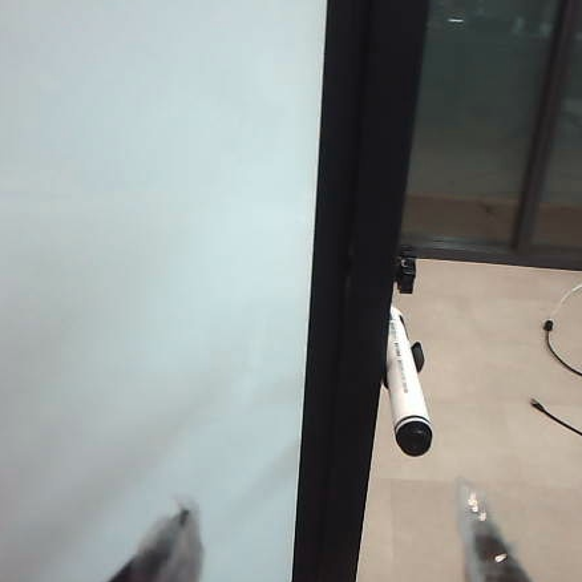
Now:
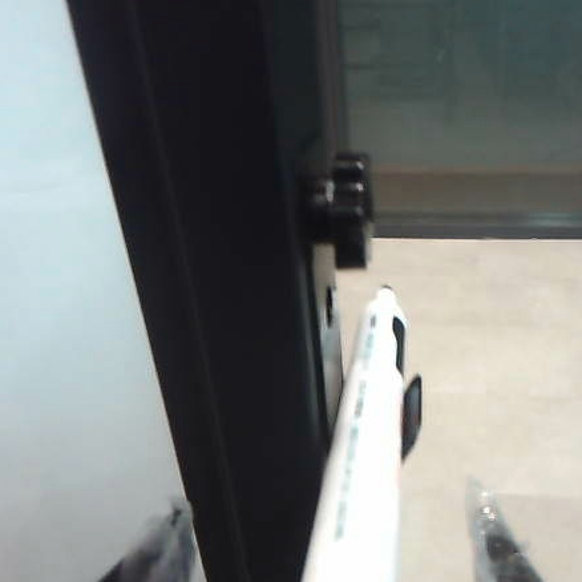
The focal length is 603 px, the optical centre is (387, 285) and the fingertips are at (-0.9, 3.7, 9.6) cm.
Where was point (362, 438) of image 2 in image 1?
[403, 363]
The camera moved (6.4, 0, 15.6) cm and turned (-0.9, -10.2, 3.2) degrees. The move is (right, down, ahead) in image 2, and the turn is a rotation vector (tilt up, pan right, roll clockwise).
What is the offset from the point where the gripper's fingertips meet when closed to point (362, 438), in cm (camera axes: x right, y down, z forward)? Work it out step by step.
In image 1: (403, 363)
Lens distortion: small
Without the rotation = (403, 363) rotated by (0.9, 10.2, -3.2) degrees = (516, 351)
Parallax in x = 516 − 362 = 154 px
Pixels from centre = 516 − 387 = 129 px
Depth = (focal length × move right − pixels from centre × move ahead) / parallax = (603 × 6.4 − 129 × 15.6) / 154 = (3859.2 − 2012.4) / 154 = 1846.8 / 154 = 12.0 cm
Right of the camera = (x − centre x) × depth / focal length = (362 − 387) × 12.0 / 603 = -0.5 cm
Down from the camera = (y − centre y) × depth / focal length = (438 − 285) × 12.0 / 603 = 3.0 cm
Offset = (right, down, depth) − fingertips = (-0.5, 3.0, 12.0) − (-0.9, 3.7, 9.6) = (0.4, -0.7, 2.4) cm
Between the fingers? no
